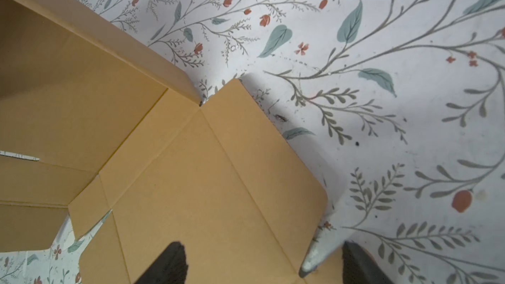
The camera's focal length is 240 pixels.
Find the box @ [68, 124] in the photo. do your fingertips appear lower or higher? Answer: lower
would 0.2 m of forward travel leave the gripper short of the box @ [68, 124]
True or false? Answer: false
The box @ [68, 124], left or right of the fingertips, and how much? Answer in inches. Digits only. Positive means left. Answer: 7.0
